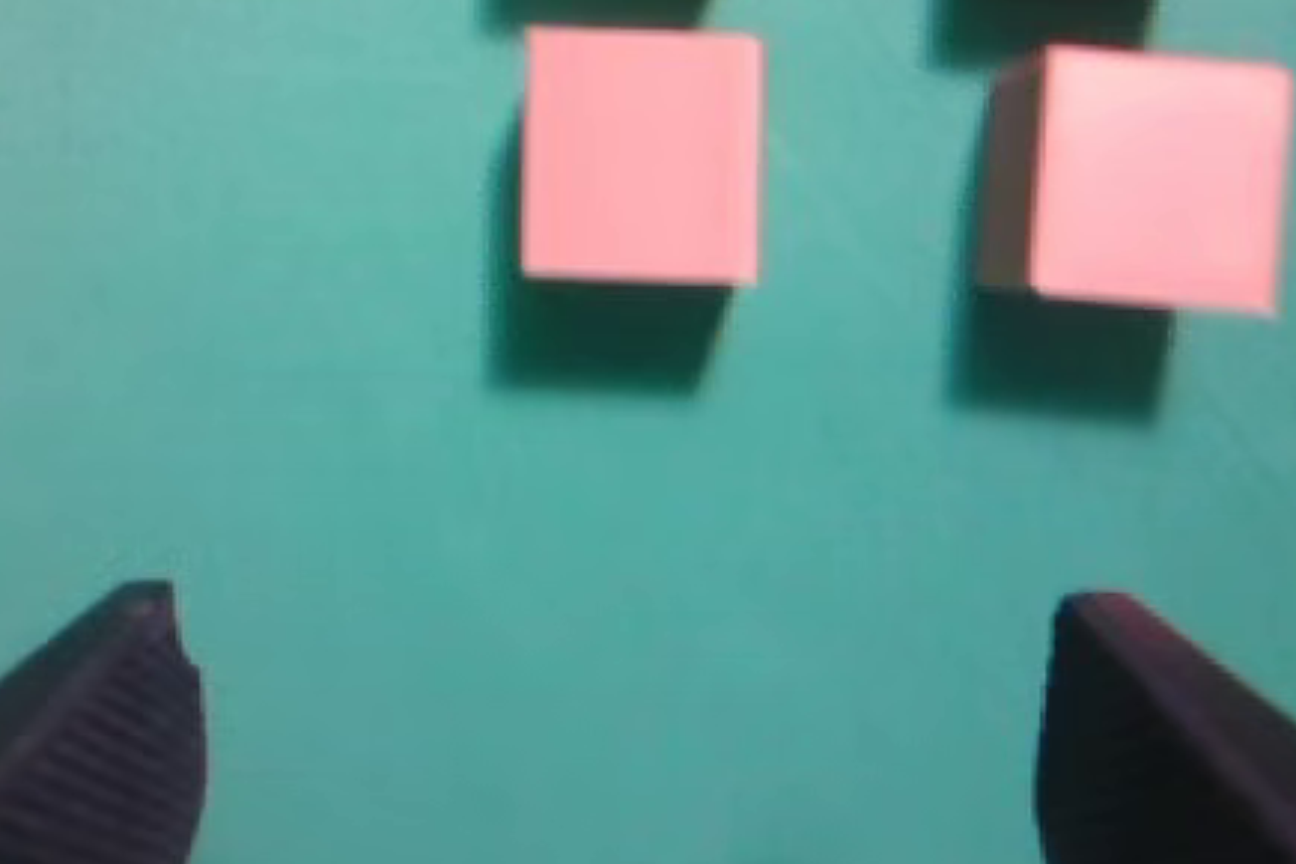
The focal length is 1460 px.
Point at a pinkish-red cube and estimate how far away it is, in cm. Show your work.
Location: (1133, 189)
Opposite edges: (986, 166), (1286, 191)
Size in pixels = sqrt((1286 - 986)^2 + (191 - 166)^2) = 301 px
True size ≈ 3.8 cm
Depth = focal length * true size / size in pixels = 1460 * 3.8 / 301 = 18.4 cm
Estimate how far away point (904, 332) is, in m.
0.211
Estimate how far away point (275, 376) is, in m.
0.211
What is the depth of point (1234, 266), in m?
0.181
